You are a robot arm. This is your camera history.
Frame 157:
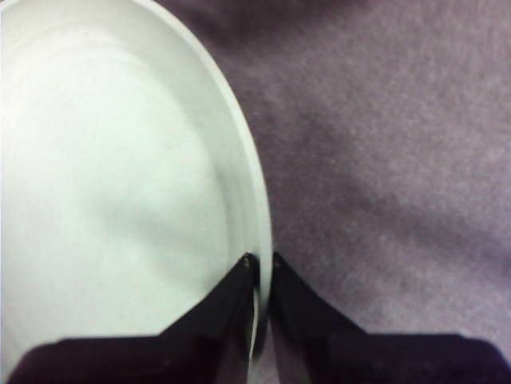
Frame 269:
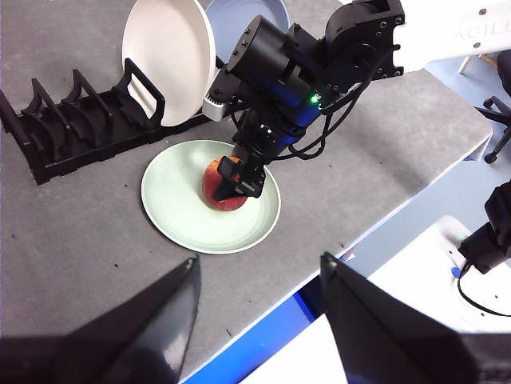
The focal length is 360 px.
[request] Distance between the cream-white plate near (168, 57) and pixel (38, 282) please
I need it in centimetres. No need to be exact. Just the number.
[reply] 36
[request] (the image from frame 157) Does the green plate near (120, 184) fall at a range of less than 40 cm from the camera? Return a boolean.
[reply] True
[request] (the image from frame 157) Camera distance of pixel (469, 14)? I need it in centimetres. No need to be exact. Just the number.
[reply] 13
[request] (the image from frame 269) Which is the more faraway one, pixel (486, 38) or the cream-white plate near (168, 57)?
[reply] cream-white plate near (168, 57)
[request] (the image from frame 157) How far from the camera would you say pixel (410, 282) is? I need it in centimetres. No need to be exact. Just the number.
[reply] 14
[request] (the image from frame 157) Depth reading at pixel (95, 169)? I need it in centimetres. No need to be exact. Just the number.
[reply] 17
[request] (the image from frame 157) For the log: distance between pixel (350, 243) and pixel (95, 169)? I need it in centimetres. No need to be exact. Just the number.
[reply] 12
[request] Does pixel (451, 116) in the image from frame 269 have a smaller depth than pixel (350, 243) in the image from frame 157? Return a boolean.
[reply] False
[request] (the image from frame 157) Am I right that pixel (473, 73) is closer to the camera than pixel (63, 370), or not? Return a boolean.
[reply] False
